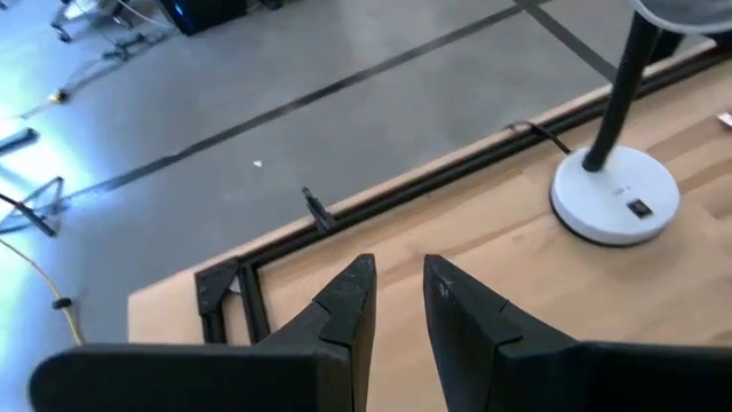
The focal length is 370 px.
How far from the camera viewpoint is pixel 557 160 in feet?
1.590

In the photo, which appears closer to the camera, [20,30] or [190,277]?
[190,277]

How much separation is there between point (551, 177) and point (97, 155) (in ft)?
8.059

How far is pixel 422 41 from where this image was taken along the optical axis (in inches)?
80.10

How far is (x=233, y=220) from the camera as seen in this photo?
1.663 m

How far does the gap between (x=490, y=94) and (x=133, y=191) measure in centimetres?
185.0

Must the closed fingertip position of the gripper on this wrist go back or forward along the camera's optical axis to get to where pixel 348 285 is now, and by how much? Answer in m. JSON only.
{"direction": "back", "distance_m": 0.028}

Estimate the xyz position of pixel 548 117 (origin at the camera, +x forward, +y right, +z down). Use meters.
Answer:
(0.505, 0.247, -0.126)

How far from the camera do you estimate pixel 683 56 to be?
51.4 cm

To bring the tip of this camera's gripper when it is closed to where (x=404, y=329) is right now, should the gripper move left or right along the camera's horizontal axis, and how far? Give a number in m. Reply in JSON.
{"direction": "right", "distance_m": 0.030}

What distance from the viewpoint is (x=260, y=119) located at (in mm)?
1982

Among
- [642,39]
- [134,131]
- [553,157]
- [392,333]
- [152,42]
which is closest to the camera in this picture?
[642,39]

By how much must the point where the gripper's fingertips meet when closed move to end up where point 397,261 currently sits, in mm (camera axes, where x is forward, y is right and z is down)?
(351, 26, 46)

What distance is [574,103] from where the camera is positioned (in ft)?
1.672

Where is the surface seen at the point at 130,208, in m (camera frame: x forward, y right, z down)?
(1.840, -1.190, -0.001)

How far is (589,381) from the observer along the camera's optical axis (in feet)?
0.125

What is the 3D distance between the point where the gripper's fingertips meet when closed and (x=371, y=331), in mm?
32

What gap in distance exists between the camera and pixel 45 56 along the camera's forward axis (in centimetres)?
287.3

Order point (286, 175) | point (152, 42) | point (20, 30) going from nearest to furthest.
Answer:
1. point (286, 175)
2. point (152, 42)
3. point (20, 30)

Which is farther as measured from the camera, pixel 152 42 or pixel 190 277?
pixel 152 42

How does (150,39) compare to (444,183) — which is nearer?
(444,183)

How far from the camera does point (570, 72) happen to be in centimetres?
170.3

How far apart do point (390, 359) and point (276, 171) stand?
1.476 meters

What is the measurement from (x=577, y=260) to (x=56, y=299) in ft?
6.790

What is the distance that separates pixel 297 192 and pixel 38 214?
1.479 meters

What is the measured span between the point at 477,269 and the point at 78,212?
2201 mm

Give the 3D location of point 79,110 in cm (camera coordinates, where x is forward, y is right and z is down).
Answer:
(240.3, -189.7, -64.7)
